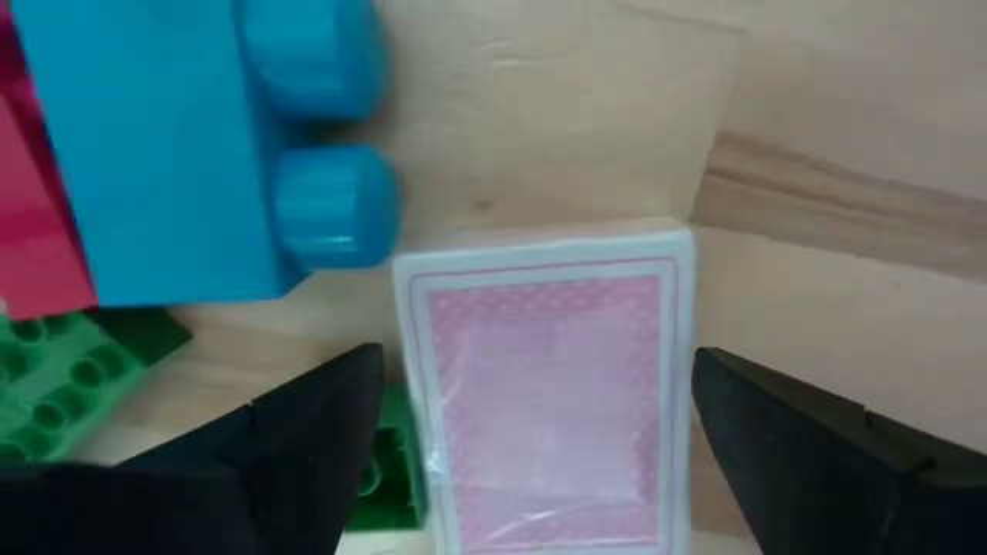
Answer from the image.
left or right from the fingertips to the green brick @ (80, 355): left
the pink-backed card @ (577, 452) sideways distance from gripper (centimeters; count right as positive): 1.0
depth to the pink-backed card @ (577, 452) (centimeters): 11.9
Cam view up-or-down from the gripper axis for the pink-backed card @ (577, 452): down
